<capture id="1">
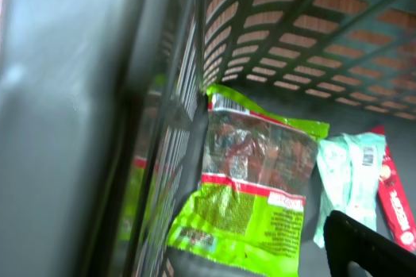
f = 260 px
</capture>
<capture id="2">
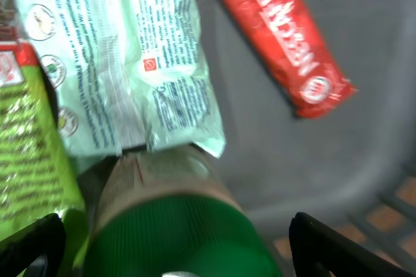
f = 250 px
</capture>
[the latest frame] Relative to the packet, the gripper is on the right.
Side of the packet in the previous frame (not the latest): right.
